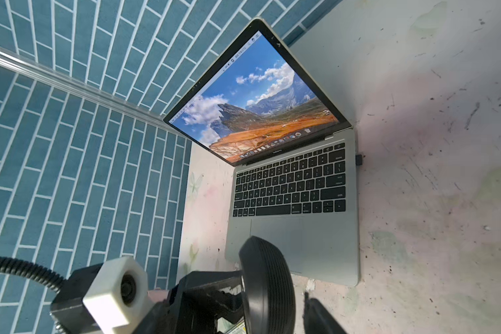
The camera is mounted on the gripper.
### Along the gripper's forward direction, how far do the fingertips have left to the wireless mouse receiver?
Approx. 24.8 cm.

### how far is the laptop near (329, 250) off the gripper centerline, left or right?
Roughly 14.4 cm right for the laptop near (329, 250).

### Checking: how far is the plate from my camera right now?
I can't find the plate in this picture.

